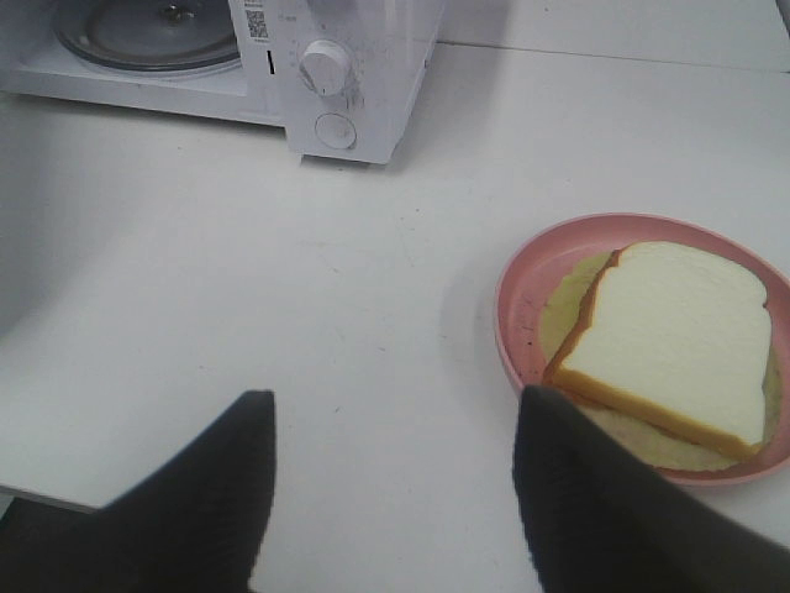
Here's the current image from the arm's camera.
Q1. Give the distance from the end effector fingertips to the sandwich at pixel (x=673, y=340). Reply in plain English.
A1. It's 298 millimeters.

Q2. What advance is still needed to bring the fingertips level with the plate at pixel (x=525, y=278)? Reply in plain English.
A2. Something like 317 millimeters.

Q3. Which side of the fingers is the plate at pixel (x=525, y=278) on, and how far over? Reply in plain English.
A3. Approximately 102 millimeters to the right.

